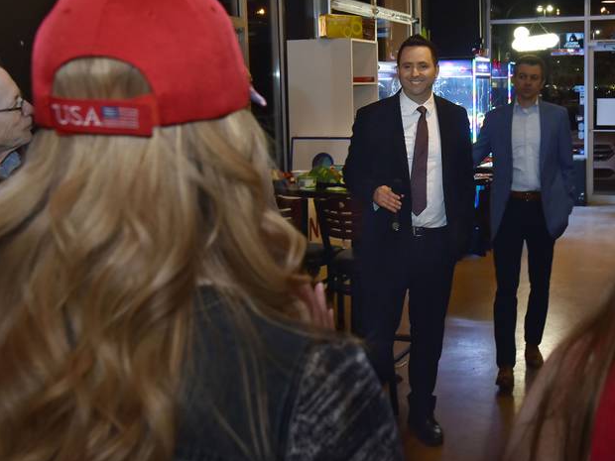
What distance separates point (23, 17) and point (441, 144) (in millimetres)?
2352

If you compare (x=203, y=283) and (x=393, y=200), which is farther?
(x=393, y=200)

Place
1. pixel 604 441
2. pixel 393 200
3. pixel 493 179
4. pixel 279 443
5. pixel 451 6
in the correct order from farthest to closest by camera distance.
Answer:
pixel 451 6
pixel 493 179
pixel 393 200
pixel 604 441
pixel 279 443

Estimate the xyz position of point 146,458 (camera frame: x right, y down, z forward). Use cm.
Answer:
(-16, 22, 82)

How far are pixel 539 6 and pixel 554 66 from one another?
2.99 feet

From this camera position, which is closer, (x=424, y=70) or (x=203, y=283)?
(x=203, y=283)

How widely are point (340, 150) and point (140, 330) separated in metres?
6.72

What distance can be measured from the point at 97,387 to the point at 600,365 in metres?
0.61

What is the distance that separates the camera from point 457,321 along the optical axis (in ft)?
19.7

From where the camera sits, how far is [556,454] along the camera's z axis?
3.58 feet

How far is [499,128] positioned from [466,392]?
4.75 feet

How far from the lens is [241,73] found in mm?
945

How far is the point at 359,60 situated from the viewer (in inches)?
330

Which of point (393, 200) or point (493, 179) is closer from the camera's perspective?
point (393, 200)

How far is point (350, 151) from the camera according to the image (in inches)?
156

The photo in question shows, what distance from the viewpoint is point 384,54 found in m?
10.4

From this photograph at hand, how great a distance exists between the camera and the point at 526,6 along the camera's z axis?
1218 cm

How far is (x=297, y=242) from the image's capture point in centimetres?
98

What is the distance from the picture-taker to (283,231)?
0.97 metres

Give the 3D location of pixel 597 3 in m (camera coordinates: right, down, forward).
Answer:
(4.14, -3.24, 11.84)

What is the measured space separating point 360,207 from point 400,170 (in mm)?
1109

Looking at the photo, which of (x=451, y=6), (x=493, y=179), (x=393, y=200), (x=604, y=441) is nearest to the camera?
(x=604, y=441)

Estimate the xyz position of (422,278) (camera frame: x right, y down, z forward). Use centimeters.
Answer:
(51, 21, 373)
